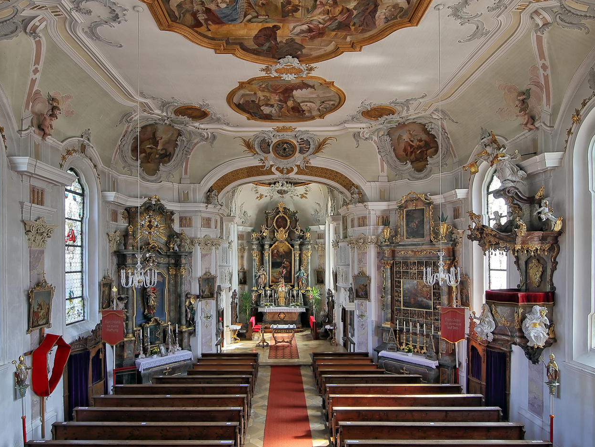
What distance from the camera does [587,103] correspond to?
889 centimetres

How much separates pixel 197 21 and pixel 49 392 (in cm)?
843

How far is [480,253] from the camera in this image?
1388cm

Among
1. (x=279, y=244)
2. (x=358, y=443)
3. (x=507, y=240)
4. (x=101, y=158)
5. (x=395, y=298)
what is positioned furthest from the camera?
(x=279, y=244)

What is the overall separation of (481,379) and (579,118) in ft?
24.7

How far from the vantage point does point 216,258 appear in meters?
19.2

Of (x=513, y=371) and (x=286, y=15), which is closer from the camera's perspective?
(x=286, y=15)

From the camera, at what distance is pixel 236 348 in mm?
22792

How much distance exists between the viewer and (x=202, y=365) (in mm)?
15564

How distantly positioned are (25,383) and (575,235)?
11454 millimetres

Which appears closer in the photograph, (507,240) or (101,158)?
(507,240)

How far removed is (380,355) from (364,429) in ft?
26.9

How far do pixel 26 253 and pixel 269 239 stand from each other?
19901 millimetres

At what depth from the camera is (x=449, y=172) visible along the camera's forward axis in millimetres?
15574

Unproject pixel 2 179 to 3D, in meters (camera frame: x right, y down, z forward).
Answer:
(-6.02, -0.89, 8.96)

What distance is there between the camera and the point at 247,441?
1085cm

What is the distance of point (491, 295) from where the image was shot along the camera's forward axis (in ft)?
32.6

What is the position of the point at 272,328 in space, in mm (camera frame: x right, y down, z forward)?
(-1269, 5224, 22422)

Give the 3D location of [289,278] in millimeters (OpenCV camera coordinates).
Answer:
(-544, 3583, 29277)

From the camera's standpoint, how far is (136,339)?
15235 mm

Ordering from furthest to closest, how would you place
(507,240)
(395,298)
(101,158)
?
(395,298) > (101,158) > (507,240)

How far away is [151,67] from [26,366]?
24.3 ft

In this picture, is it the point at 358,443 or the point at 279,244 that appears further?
the point at 279,244
